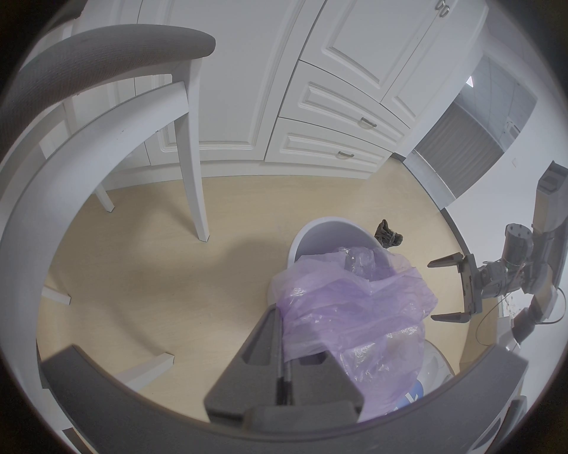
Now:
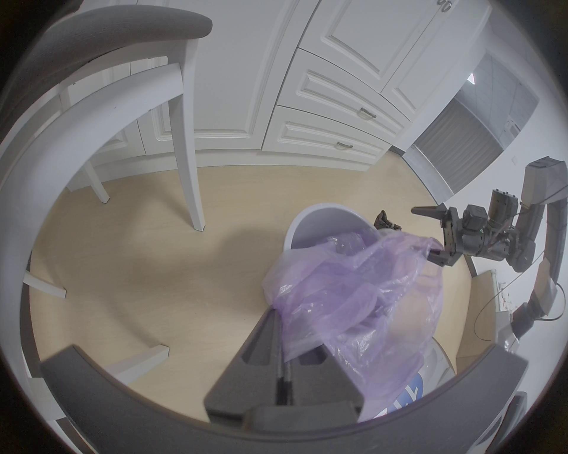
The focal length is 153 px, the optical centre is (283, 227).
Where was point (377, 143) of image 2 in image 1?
[378, 152]
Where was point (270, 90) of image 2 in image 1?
[272, 103]
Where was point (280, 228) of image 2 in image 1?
[283, 238]
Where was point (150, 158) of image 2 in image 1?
[155, 169]
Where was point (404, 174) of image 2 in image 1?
[405, 180]
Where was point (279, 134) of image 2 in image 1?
[282, 145]
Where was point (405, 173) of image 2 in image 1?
[406, 180]
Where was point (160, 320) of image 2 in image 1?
[165, 329]
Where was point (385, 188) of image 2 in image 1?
[386, 196]
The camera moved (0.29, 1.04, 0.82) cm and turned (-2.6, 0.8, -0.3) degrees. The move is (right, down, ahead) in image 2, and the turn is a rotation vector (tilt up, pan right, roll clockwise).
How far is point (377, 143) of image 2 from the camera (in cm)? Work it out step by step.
Match in image 1: (378, 152)
Lens distortion: too large to triangulate
Depth ≈ 71.1 cm
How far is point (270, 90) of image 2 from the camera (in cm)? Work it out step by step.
Match in image 1: (272, 103)
Lens distortion: too large to triangulate
Depth ≈ 34.8 cm
